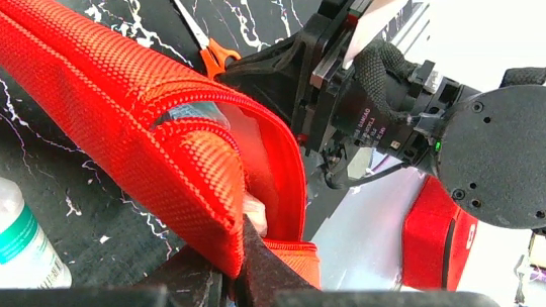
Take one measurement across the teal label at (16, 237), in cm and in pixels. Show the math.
Actual size ~ 1.2 cm
Endpoints: (7, 228), (25, 246)
Size in the image = sqrt((25 - 7)**2 + (246 - 228)**2) = 25 px
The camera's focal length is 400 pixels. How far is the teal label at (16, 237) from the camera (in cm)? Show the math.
Distance from the camera = focal length * actual size / size in the image = 400 * 1.2 / 25 = 19.2 cm
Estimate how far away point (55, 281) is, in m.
0.201
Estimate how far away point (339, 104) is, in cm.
24.0
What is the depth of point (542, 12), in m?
0.572
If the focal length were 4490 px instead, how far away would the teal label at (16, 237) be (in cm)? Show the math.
Distance from the camera = focal length * actual size / size in the image = 4490 * 1.2 / 25 = 215.5 cm
